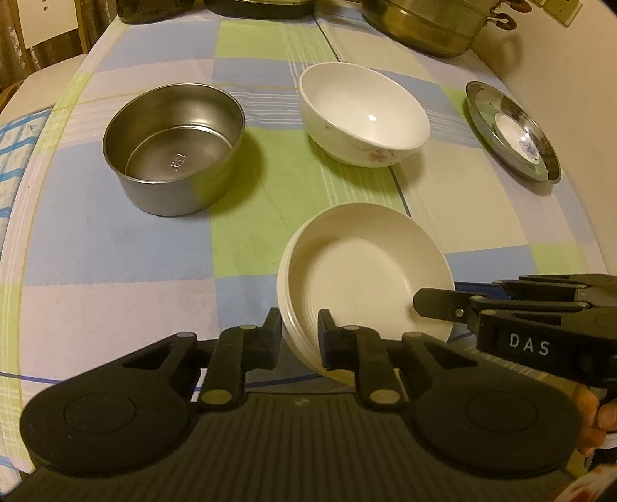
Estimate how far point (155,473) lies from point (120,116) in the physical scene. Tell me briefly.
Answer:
About 242 mm apart.
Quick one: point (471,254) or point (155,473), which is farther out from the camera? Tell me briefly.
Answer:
Farther: point (471,254)
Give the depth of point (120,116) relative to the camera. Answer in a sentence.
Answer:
I'd estimate 183 mm.
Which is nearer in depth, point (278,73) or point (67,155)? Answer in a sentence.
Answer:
It's point (67,155).
